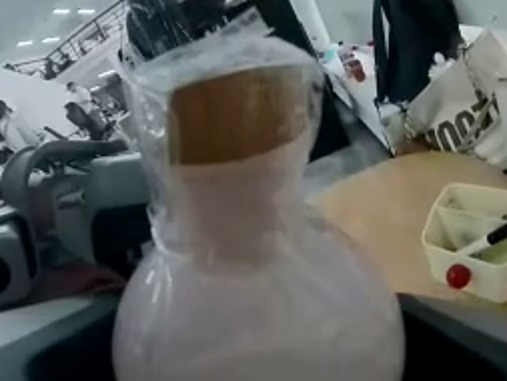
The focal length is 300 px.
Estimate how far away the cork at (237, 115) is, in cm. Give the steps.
Actual span ≈ 2.0 cm
Edges: (230, 75), (246, 159)
Span in pixels = √((246 - 230)² + (159 - 75)²) = 86 px
Depth = focal length · actual span / span in pixels = 300 · 2.0 / 86 = 7.0 cm
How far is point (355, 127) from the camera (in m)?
2.237
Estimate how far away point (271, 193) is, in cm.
7.4
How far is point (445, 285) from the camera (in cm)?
39.8
